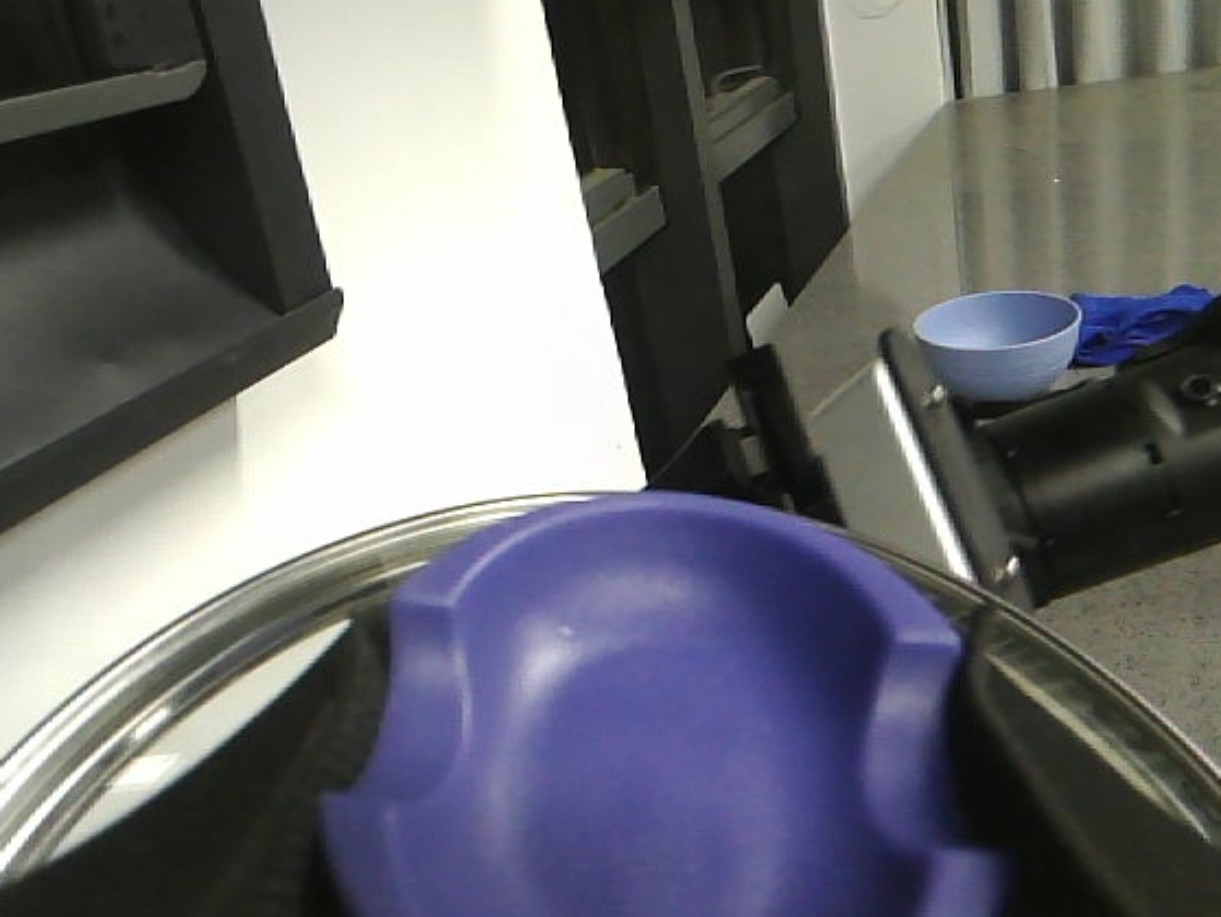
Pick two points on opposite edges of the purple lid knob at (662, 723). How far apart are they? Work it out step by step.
Real size ≈ 4.8 cm
Edges: (384, 723), (942, 723)
Size in pixels = 942 - 384 = 558 px
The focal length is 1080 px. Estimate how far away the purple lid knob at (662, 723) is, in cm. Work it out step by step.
Depth = focal length × real size / size in pixels = 1080 × 4.8 / 558 = 9.3 cm
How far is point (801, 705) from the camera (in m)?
0.100
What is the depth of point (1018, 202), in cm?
168.4
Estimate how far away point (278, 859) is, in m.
0.075
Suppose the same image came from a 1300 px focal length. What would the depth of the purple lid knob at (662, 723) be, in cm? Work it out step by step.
Depth = focal length × real size / size in pixels = 1300 × 4.8 / 558 = 11.2 cm
